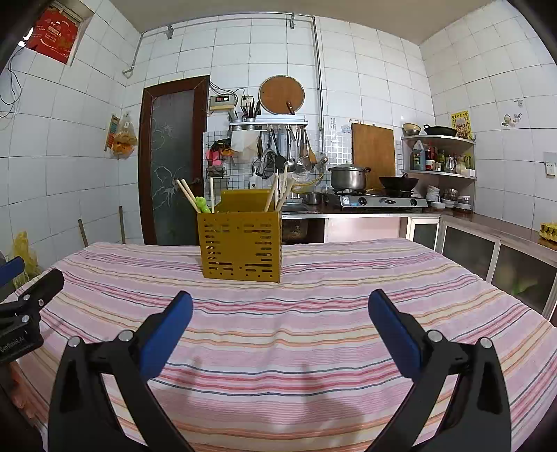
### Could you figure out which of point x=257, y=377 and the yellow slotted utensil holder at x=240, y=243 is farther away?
The yellow slotted utensil holder at x=240, y=243

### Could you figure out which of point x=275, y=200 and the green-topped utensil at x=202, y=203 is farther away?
Point x=275, y=200

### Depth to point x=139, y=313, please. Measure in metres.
0.258 metres

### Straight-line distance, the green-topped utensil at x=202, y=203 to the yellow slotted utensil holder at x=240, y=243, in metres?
0.101 metres

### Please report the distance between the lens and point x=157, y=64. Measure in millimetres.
1325 millimetres

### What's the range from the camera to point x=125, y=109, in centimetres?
139.1 centimetres

